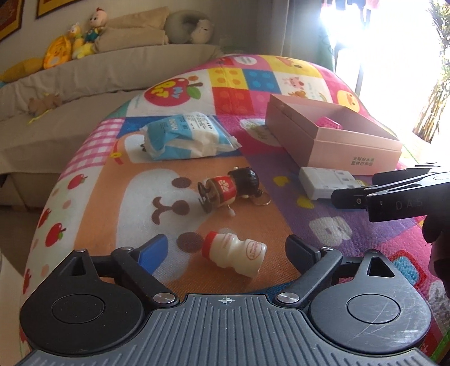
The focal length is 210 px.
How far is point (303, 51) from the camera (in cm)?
104.4
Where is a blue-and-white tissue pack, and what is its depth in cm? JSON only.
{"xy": [186, 135], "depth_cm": 26.4}
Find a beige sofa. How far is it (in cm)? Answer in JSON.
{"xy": [84, 84], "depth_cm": 99.7}
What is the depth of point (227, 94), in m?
0.493
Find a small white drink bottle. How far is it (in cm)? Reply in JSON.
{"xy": [236, 255], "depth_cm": 14.0}
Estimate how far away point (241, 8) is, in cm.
107.2
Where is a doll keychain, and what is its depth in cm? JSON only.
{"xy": [231, 189], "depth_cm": 20.2}
